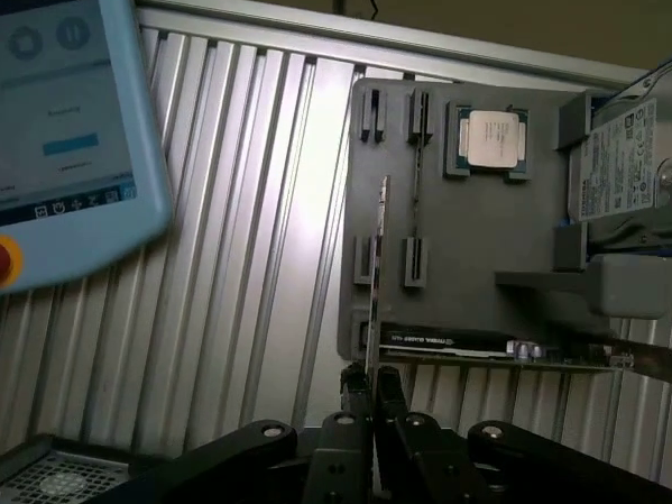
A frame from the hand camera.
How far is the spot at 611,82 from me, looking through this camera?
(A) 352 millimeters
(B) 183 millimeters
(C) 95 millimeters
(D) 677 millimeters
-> A
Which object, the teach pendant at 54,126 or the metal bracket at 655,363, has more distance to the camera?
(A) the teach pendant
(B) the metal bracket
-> A
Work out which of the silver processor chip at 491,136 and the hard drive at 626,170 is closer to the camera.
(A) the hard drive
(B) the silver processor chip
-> A
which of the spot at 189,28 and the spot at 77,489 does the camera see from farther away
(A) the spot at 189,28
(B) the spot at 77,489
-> A
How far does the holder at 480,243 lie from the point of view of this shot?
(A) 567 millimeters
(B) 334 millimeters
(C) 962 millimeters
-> B
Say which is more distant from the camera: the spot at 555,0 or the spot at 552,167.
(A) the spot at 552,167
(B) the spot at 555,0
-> B
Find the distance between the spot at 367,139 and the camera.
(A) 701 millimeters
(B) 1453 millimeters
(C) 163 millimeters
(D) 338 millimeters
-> D
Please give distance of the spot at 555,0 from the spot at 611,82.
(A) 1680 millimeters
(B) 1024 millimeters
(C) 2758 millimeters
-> B
